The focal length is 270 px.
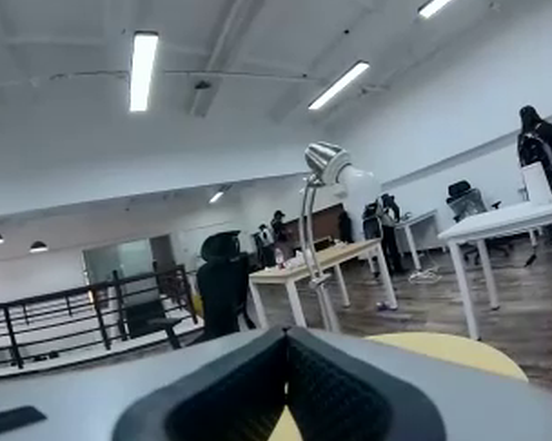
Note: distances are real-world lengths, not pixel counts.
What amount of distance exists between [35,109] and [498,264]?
6620mm

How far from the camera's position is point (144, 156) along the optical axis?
3.995 metres

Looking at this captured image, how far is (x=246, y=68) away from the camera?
3662 millimetres

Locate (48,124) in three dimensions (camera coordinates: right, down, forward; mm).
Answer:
(-3462, -1375, 3300)

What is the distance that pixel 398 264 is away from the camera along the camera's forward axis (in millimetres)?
3933

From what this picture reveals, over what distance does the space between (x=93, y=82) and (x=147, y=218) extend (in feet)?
11.677

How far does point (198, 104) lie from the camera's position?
413.8cm

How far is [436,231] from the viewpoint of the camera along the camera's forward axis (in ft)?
13.569

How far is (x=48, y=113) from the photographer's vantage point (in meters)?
3.301

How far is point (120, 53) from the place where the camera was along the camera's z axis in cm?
282.0

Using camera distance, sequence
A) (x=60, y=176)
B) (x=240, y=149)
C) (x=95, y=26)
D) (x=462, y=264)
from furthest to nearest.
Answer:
1. (x=240, y=149)
2. (x=60, y=176)
3. (x=95, y=26)
4. (x=462, y=264)

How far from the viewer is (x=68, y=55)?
258.4 centimetres

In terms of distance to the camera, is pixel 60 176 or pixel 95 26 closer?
pixel 95 26

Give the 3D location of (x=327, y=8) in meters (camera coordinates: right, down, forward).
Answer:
(0.619, -2.545, 2.704)

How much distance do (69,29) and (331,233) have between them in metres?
6.163

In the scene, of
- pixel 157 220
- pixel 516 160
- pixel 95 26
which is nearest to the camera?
pixel 95 26

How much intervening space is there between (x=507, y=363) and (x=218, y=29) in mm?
3763

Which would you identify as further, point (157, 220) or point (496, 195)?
point (157, 220)

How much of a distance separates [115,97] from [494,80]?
5.524 m

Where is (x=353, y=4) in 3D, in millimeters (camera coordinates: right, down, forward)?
(935, -2603, 2666)

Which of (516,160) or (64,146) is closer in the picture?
(516,160)

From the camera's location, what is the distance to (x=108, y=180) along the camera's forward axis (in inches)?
145.83

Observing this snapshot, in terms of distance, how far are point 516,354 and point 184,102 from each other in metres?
4.999
